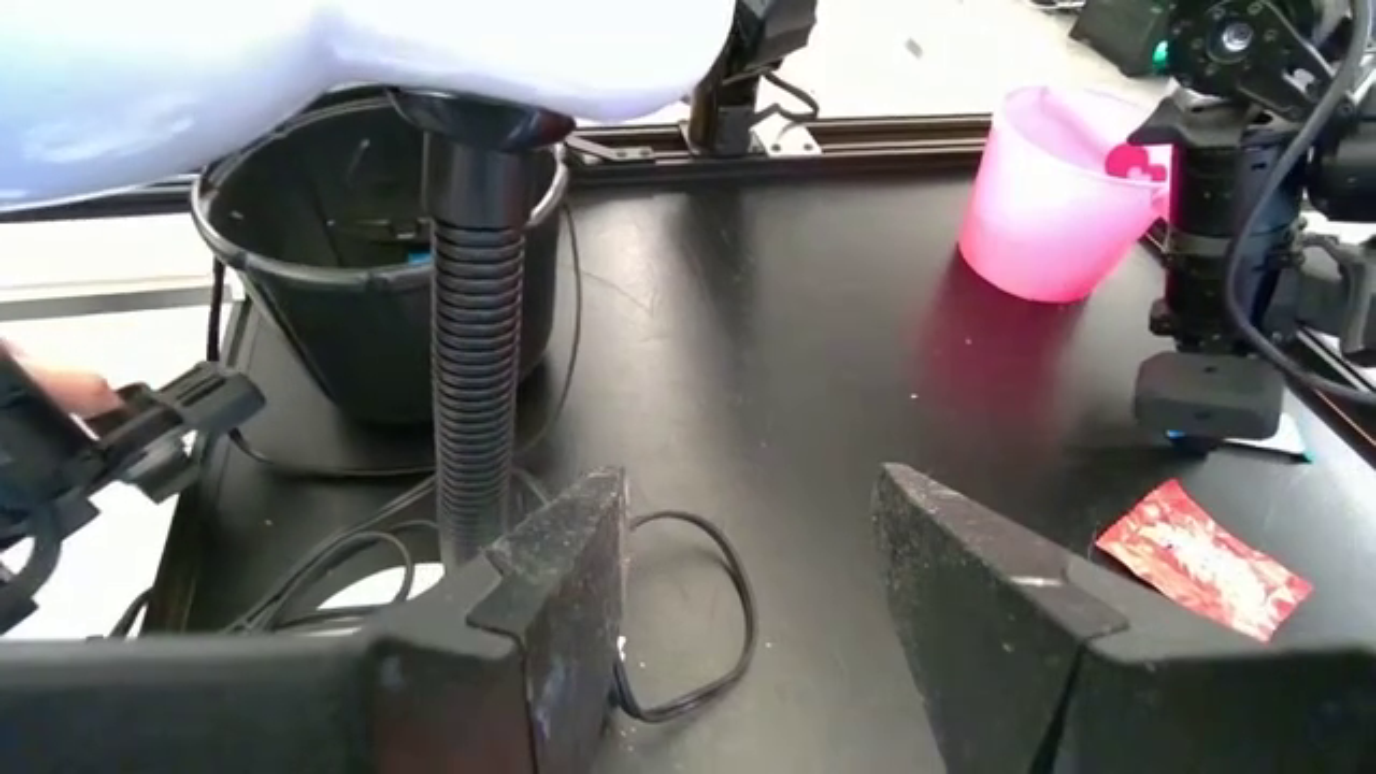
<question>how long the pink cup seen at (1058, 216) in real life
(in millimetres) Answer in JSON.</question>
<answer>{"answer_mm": 169}</answer>
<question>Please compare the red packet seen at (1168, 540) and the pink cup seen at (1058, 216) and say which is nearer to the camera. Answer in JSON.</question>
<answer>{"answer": "red packet"}</answer>
